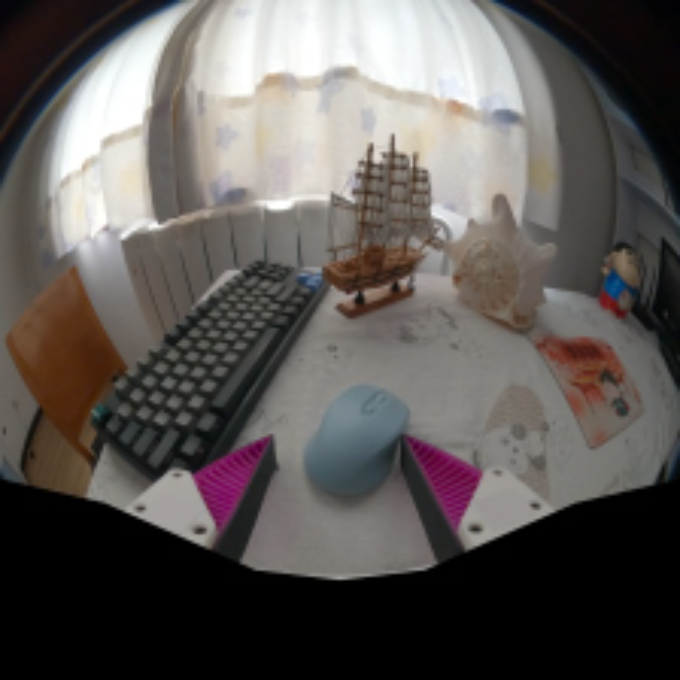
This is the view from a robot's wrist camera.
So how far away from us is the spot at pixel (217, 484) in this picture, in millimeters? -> 91
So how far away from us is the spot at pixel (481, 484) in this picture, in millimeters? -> 84
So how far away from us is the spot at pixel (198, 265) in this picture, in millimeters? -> 629
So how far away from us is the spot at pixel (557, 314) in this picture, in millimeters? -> 386
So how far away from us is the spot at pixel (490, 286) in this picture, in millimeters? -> 348
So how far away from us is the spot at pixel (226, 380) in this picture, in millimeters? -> 214
